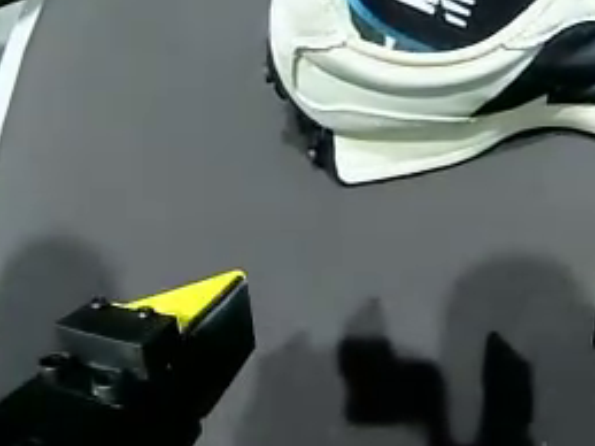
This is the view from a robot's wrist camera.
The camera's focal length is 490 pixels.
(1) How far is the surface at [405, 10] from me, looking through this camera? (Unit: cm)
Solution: 16.3cm.
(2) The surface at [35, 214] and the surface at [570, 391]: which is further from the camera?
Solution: The surface at [35, 214].
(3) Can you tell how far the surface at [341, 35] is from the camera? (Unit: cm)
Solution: 16.4cm.
